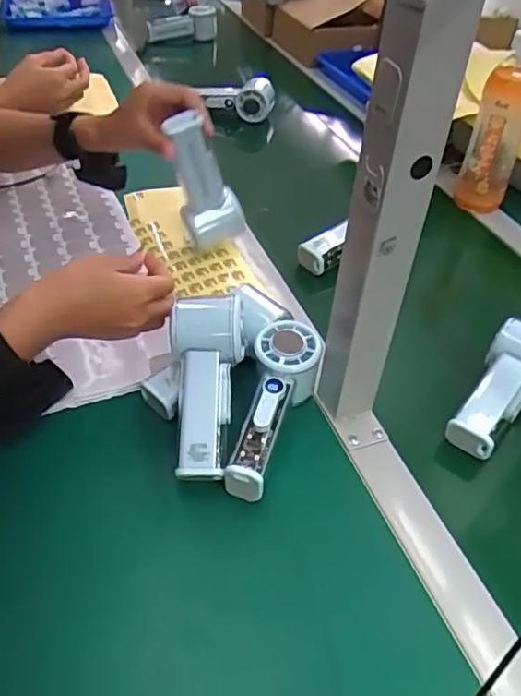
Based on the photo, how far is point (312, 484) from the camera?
492 millimetres

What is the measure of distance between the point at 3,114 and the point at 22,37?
35.37 inches

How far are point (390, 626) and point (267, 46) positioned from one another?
4.405 feet

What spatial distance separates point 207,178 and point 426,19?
379 mm

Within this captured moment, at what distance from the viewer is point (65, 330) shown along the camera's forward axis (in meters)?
0.492

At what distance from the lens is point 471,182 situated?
0.804 m

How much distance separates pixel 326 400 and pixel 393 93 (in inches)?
10.81

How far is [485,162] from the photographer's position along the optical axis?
778 millimetres

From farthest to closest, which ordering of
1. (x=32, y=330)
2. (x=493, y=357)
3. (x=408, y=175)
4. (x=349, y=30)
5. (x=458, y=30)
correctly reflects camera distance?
(x=349, y=30), (x=493, y=357), (x=32, y=330), (x=408, y=175), (x=458, y=30)

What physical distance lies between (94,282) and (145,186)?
38.2 cm

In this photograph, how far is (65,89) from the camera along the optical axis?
0.889 metres

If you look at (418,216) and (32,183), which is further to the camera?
(32,183)

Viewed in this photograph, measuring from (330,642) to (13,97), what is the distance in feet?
3.035

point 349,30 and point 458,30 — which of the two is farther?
point 349,30

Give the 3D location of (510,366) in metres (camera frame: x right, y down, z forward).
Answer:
(0.233, 0.017, 0.564)

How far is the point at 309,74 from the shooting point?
1319mm

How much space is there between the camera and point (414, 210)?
0.391 metres

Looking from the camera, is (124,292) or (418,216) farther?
(124,292)

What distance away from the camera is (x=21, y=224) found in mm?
717

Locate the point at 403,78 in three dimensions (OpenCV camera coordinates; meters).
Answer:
(0.080, -0.151, 0.331)

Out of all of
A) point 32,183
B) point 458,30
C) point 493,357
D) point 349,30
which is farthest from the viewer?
point 349,30

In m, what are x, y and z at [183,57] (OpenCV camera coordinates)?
(-0.188, -0.704, 1.422)

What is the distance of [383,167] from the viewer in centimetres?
37.2
